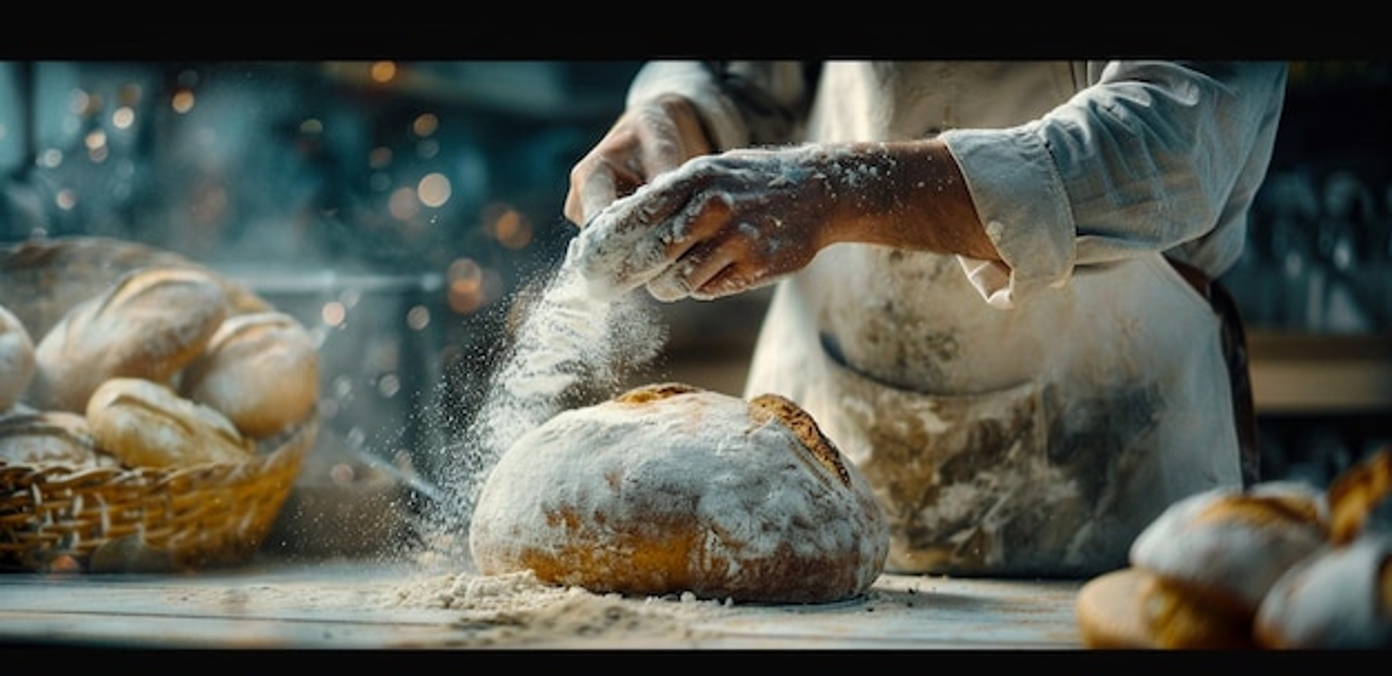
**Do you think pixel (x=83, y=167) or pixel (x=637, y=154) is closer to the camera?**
pixel (x=637, y=154)

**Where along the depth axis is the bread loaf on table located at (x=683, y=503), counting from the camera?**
around 4.8 ft

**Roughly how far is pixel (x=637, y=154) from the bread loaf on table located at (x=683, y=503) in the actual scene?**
around 0.8 ft

